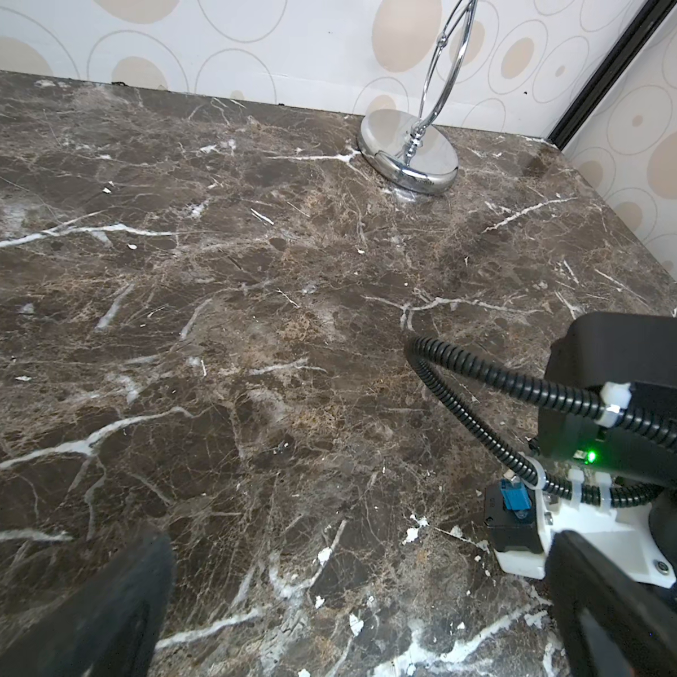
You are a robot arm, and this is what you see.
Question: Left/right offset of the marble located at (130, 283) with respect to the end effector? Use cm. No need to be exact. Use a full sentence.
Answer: Measured sideways from the fingers, the position of the marble located at (130, 283) is 17 centimeters left.

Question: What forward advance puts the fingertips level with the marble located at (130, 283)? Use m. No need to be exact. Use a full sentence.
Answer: The axial distance from the jaws to the marble located at (130, 283) is 0.21 meters.

